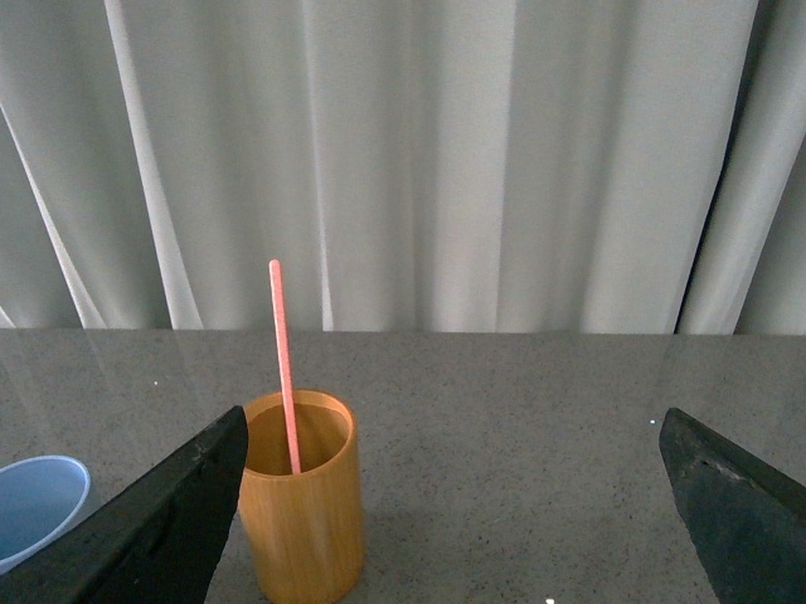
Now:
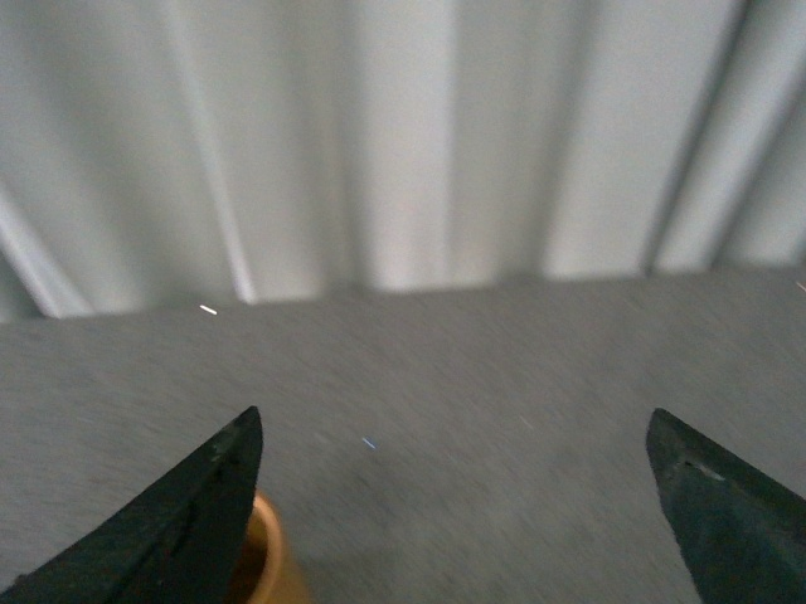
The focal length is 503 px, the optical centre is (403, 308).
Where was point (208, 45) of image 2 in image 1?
[331, 123]
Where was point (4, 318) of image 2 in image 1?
[138, 325]
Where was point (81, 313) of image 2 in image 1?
[193, 327]
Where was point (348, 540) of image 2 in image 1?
[396, 500]
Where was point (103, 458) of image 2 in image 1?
[204, 425]
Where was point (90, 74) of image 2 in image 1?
[245, 143]
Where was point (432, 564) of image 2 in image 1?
[466, 525]
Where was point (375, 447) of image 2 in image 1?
[425, 438]
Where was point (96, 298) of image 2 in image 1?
[207, 316]
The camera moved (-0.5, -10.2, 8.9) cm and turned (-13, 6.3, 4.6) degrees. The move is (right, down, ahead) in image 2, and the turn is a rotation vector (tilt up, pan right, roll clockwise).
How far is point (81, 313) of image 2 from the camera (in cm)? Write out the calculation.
Match in image 1: (193, 327)
Lens distortion: small
With the camera's turn undone = (193, 327) rotated by (13, -6.3, -4.6) degrees = (119, 230)
Disparity in y = 230 - 313 = -83 px
Pixels from centre = 230 - 308 = -78 px
Depth = (focal length * move down - pixels from centre * move ahead) / disparity = (503 * (-10.2) - (-78) * 8.9) / (-83) = (-5130.6 - (-694.2)) / (-83) = -4436.4 / (-83) = 53.5 cm
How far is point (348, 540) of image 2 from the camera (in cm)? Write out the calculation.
Match in image 1: (396, 500)
Lens distortion: small
With the camera's turn undone = (396, 500) rotated by (13, -6.3, -4.6) degrees = (352, 381)
Disparity in y = 381 - 540 = -159 px
Pixels from centre = 381 - 308 = 73 px
Depth = (focal length * move down - pixels from centre * move ahead) / disparity = (503 * (-10.2) - 73 * 8.9) / (-159) = (-5130.6 - 649.7) / (-159) = -5780.3 / (-159) = 36.4 cm
